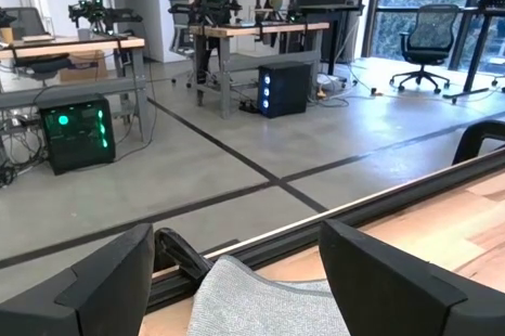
What vertical correction in the tool frame aligns the tool tip with the grey cloth located at [266, 323]? Report lengths in millimeters.
Answer:
down: 147
How far forward, along the gripper's axis, is the grey cloth located at [266, 323] from the tips of the jaws? Report lengths in millimeters. Digits only.
Answer:
122
Based on this wrist cam shot, is the grey cloth located at [266, 323] left of where the TCP is now? Answer yes or no.
Answer:
No
